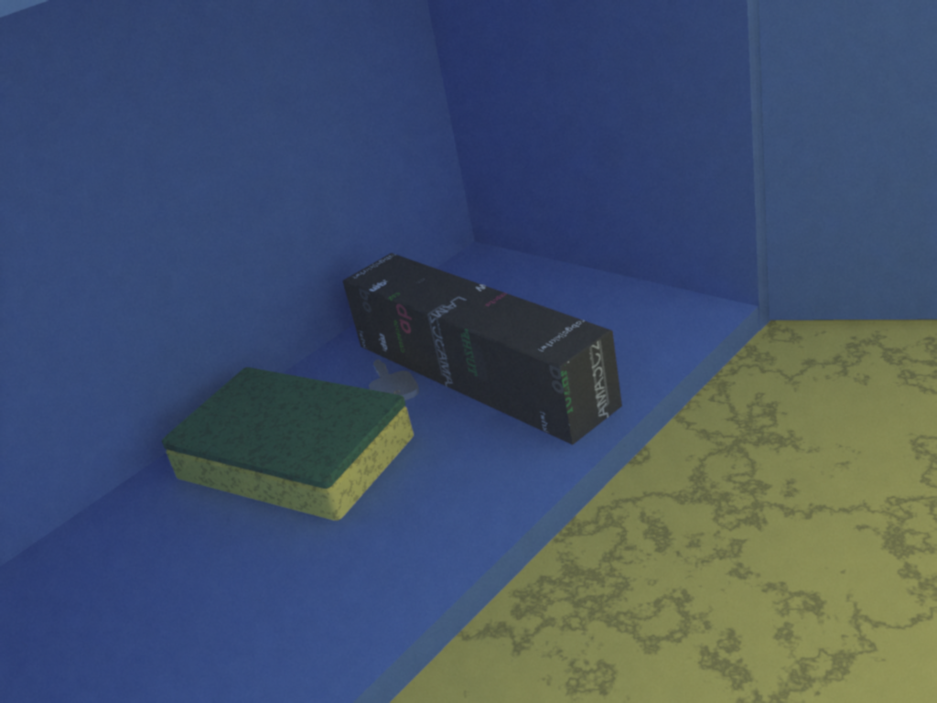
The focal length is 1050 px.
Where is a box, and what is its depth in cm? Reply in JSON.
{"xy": [488, 345], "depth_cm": 53.8}
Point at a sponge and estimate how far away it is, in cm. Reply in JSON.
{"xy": [290, 440], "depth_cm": 52.7}
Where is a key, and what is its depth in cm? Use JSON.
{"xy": [394, 382], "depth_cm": 59.9}
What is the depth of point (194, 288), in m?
0.57
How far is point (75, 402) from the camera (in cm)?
53.8
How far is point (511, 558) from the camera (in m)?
0.48
